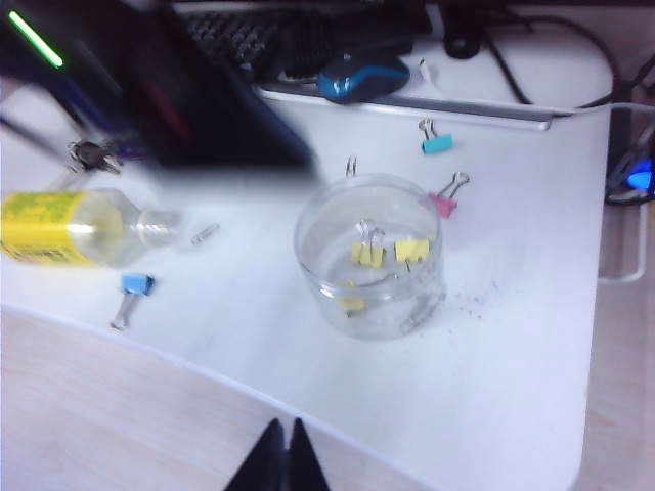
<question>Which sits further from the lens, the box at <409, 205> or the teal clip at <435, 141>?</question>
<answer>the teal clip</answer>
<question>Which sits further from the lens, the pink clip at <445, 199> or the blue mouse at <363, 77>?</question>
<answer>the blue mouse</answer>
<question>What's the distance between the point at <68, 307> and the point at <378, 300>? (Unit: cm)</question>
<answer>27.9 centimetres</answer>
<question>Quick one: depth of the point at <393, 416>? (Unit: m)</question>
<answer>0.296 metres</answer>
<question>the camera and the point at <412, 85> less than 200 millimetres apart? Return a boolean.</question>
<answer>false</answer>
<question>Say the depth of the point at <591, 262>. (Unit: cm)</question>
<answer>33.3 centimetres</answer>
